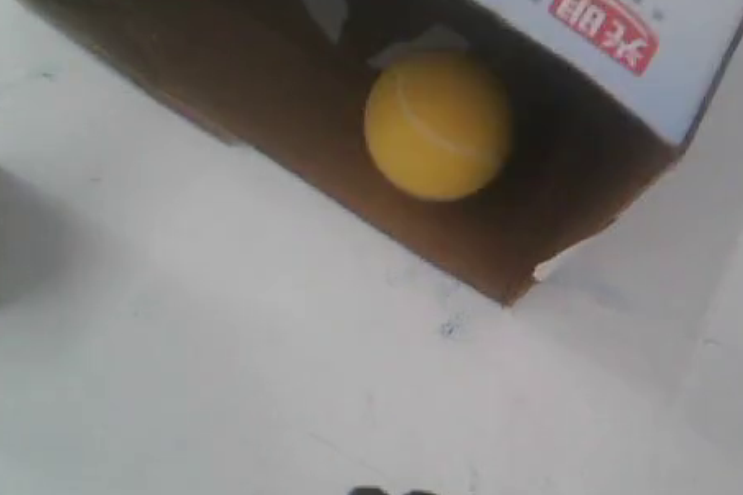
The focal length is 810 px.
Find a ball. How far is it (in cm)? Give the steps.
Pixel: (438, 117)
Edges: (438, 53), (438, 200)
Apparent size = 200 - 53 = 147 px
True size ≈ 5.5 cm
Depth = focal length * true size / apparent size = 810 * 5.5 / 147 = 30.3 cm
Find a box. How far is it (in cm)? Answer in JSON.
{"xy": [610, 64], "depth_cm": 21.7}
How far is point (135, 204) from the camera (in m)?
0.30
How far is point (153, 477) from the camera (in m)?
0.28
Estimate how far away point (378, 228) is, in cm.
33.1
